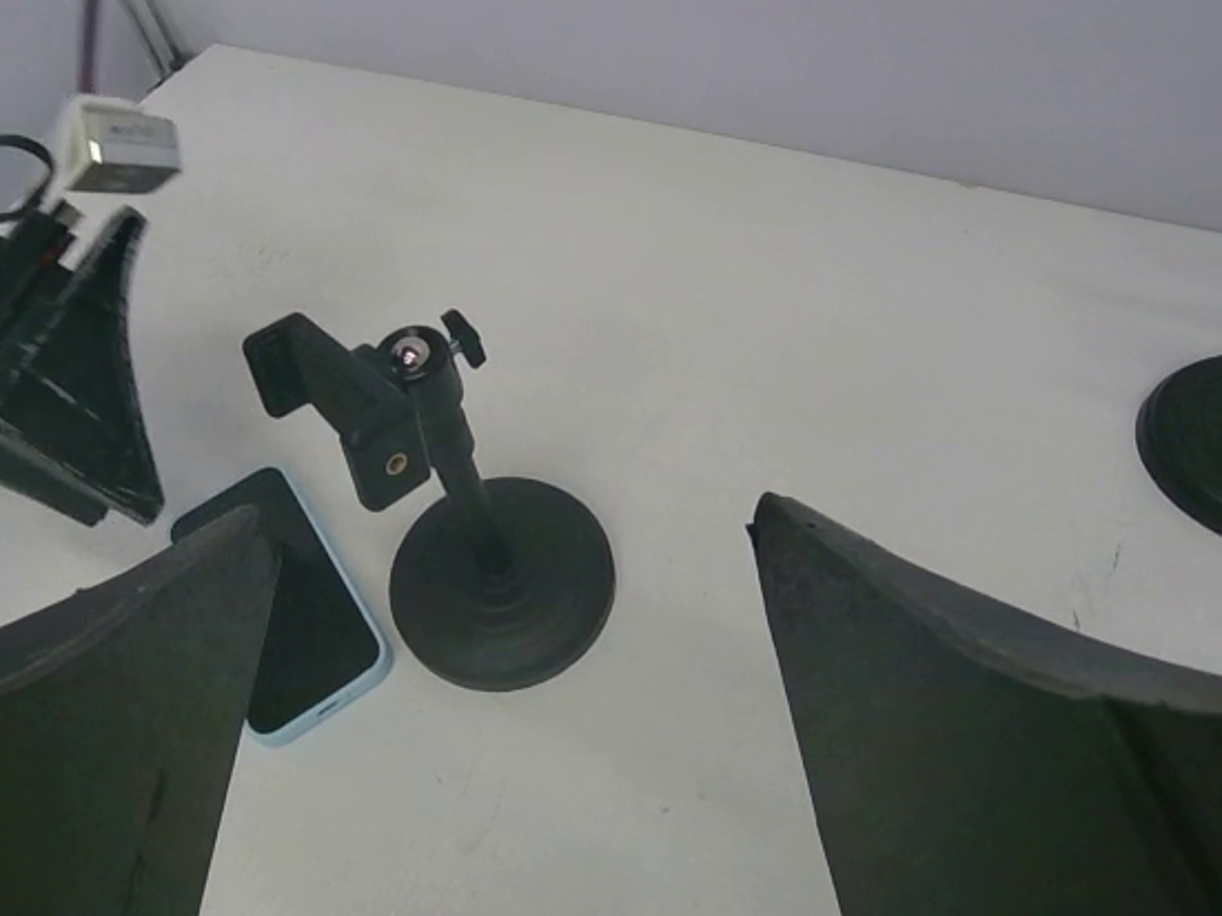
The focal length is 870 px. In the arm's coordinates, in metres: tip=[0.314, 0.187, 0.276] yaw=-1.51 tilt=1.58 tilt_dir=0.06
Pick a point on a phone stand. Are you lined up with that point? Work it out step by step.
Phone stand: pixel (502, 575)
Going straight down, the gripper lands at: (617, 872)
Error right in the picture ≈ -0.044 m
Error up in the picture ≈ 0.126 m
Picture right, in the arm's axes = (cos(yaw), sin(yaw)) = (cos(-1.51), sin(-1.51)) = (0.061, -0.998)
Picture up, in the arm's axes = (-sin(yaw), cos(yaw)) = (0.998, 0.061)
Move = error right × picture right + error up × picture up = -0.044 × (0.061, -0.998) + 0.126 × (0.998, 0.061) = (0.123, 0.052) m
New position = tip + move = (0.314, 0.187) + (0.123, 0.052) = (0.437, 0.239) m
Length of the move = √(0.123² + 0.052²) = 0.134 m
Lined up (within 0.02 m)? 0.134 ≥ 0.02, so no
